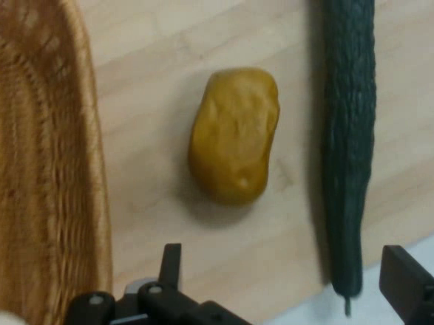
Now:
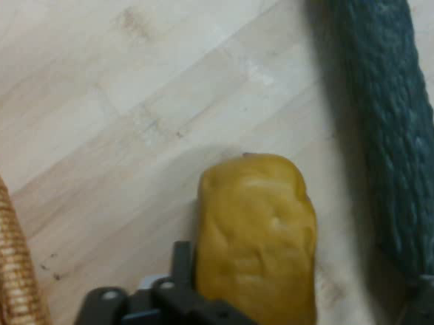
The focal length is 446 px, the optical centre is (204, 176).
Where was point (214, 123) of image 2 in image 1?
[227, 54]
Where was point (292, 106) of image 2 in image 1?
[284, 53]
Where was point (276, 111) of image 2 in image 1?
[272, 53]
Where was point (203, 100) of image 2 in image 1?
[223, 37]
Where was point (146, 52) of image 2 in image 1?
out of view
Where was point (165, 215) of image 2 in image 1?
[181, 108]
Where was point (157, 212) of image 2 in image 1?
[176, 105]
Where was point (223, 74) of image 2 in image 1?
[240, 22]
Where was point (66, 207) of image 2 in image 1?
[116, 90]
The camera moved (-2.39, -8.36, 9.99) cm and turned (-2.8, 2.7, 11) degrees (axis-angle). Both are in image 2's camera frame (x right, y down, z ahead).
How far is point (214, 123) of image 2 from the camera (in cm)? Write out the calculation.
Same point in image 1: (227, 54)
Lens distortion: small
With the camera's turn undone = (227, 54) rotated by (2.8, -2.7, -11) degrees = (180, 30)
Disparity in y = 30 - 123 = -93 px
Pixels from centre = 30 - 176 = -146 px
Depth = (focal length · move down - pixels from centre · move ahead) / disparity = (446 · (-8.36) - (-146) · 9.99) / (-93) = (-3728.56 - (-1458.54)) / (-93) = -2270.02 / (-93) = 24.4 cm
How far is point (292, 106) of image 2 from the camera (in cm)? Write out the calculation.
Same point in image 1: (284, 53)
Lens distortion: small
With the camera's turn undone = (284, 53) rotated by (2.8, -2.7, -11) degrees = (236, 19)
Disparity in y = 19 - 106 = -87 px
Pixels from centre = 19 - 176 = -157 px
Depth = (focal length · move down - pixels from centre · move ahead) / disparity = (446 · (-8.36) - (-157) · 9.99) / (-87) = (-3728.56 - (-1568.43)) / (-87) = -2160.13 / (-87) = 24.8 cm
